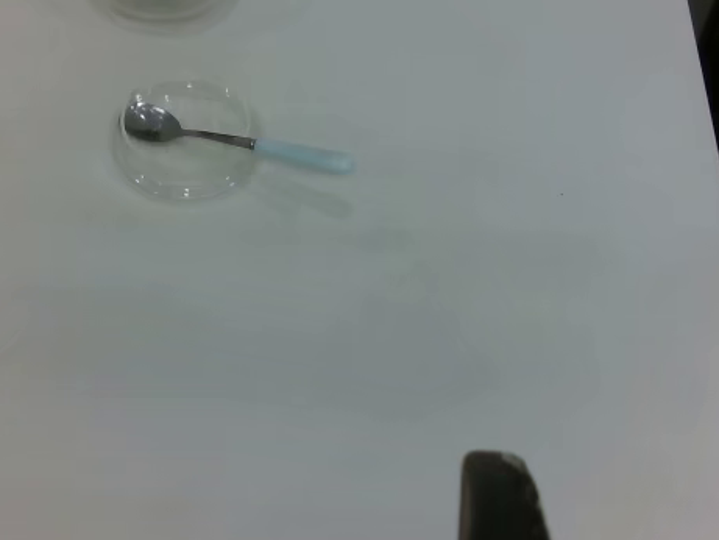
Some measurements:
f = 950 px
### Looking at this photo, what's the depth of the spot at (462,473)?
roughly 47.8 centimeters

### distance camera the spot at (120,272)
roughly 51.0 centimeters

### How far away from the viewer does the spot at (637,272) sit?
roughly 55.2 centimeters

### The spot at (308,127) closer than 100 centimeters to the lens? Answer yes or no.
yes

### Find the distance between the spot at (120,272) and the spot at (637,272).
roughly 29.0 centimeters

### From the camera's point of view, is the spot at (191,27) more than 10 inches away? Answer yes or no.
yes

